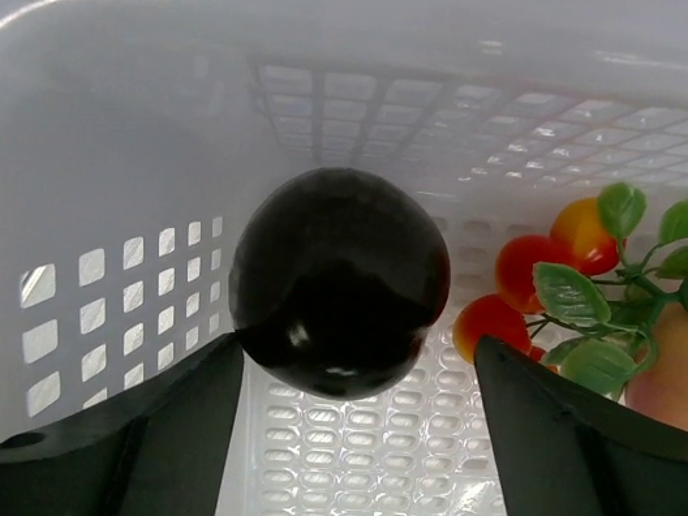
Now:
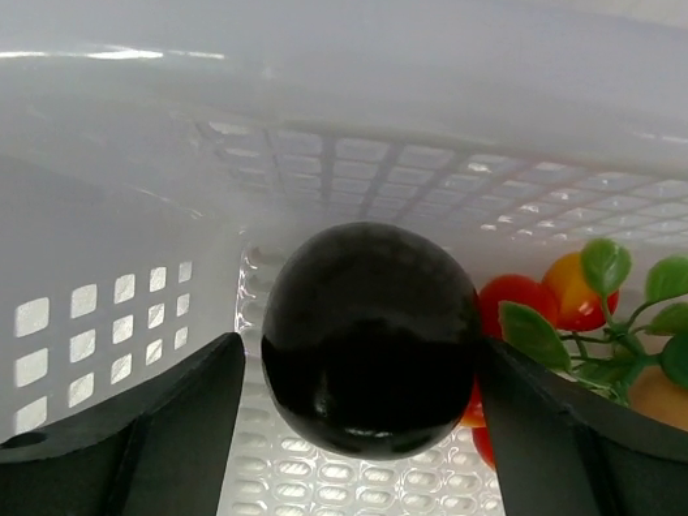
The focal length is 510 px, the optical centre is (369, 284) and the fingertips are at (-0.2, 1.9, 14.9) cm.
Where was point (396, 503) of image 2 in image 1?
[421, 446]
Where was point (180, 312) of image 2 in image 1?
[214, 266]
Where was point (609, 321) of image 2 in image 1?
[624, 262]
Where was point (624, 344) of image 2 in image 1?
[640, 285]
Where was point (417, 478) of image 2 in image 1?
[440, 422]
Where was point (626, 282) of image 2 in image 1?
[639, 225]
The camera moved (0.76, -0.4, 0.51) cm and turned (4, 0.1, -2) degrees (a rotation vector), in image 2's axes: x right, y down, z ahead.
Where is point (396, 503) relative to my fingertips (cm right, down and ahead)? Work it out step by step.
Match in image 1: (421, 446)
Lens distortion: small
Corrected for the turn = (421, 446) rotated by (-4, -0.1, 2) degrees = (415, 488)
Parallax in x = 415 - 396 = 19 px
Pixels from centre = 415 - 369 = 46 px
Depth = (focal length · move right - pixels from centre · move ahead) / parallax = (510 · 0.76 - 46 · 0.51) / 19 = (387.6 - 23.46) / 19 = 364.14 / 19 = 19.2 cm
Right of the camera = (x - centre x) · depth / focal length = (396 - 369) · 19.2 / 510 = 1.0 cm
Down from the camera = (y - centre y) · depth / focal length = (503 - 284) · 19.2 / 510 = 8.2 cm
From the fingertips = (right, down, depth) - fingertips = (1.0, 8.2, 19.2) - (-0.2, 1.9, 14.9) = (1.2, 6.3, 4.3) cm
Between the fingers? no
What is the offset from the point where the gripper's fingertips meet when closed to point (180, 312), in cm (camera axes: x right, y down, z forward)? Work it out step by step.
Match in image 1: (214, 266)
Lens distortion: small
Corrected for the turn = (214, 266) rotated by (-4, -0.1, 2) degrees = (213, 296)
Parallax in x = 213 - 180 = 33 px
Pixels from centre = 213 - 369 = -156 px
Depth = (focal length · move right - pixels from centre · move ahead) / parallax = (510 · 0.76 - (-156) · 0.51) / 33 = (387.6 - (-79.56)) / 33 = 467.16 / 33 = 14.2 cm
Right of the camera = (x - centre x) · depth / focal length = (180 - 369) · 14.2 / 510 = -5.3 cm
Down from the camera = (y - centre y) · depth / focal length = (312 - 284) · 14.2 / 510 = 0.8 cm
From the fingertips = (right, down, depth) - fingertips = (-5.3, 0.8, 14.2) - (-0.2, 1.9, 14.9) = (-5.1, -1.1, -0.7) cm
Between the fingers? no
